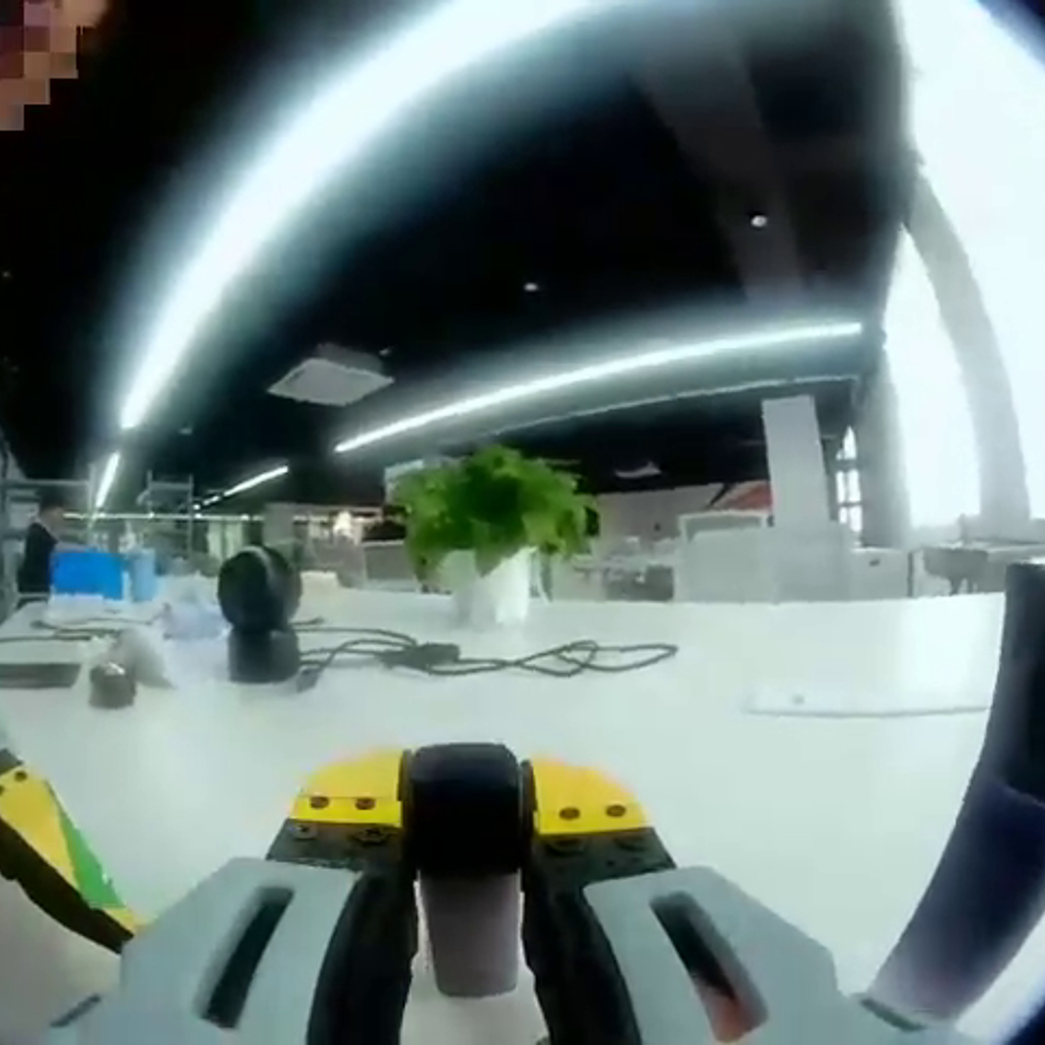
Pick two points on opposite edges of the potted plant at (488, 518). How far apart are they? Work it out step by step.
Physical size ≈ 28.3 cm
Edges: (435, 578), (540, 462)
Size in the image = √((540 − 435)² + (578 − 462)²) = 156 px
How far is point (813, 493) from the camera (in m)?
3.837
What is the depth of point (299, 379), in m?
3.960
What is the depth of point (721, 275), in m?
2.526
